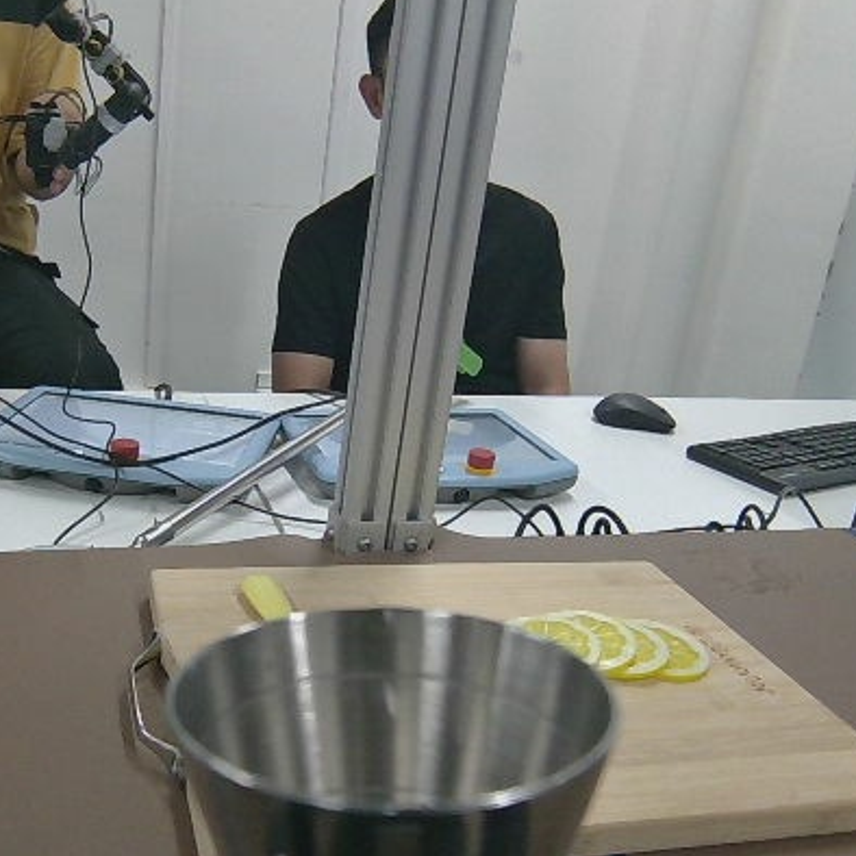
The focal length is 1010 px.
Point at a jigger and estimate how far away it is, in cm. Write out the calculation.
Pixel: (370, 848)
Edges: (200, 804), (585, 804)
Apparent size = 585 − 200 = 385 px
Actual size ≈ 8.3 cm
Distance from the camera = focal length × actual size ÷ apparent size = 1010 × 8.3 ÷ 385 = 21.8 cm
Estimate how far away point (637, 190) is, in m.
2.692
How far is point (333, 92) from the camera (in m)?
2.439
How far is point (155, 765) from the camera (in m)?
0.446
